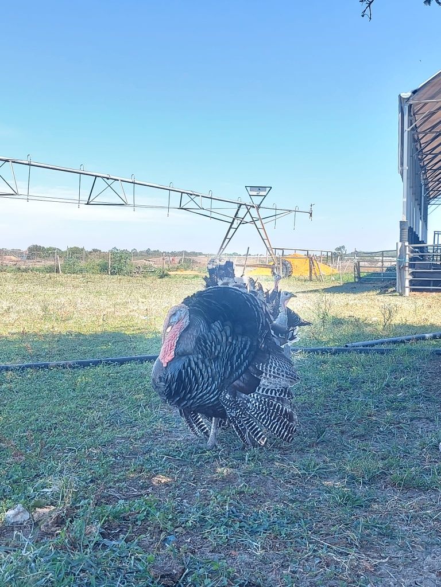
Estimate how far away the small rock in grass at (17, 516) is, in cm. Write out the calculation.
Endpoints: (3, 517), (30, 516)
Actual size ≈ 16.2 cm
Apparent size = √((30 - 3)² + (517 - 516)²) = 27 px
Focal length ≈ 460 px
Depth = focal length · actual size / apparent size = 460 · 16.2 / 27 = 276.0 cm
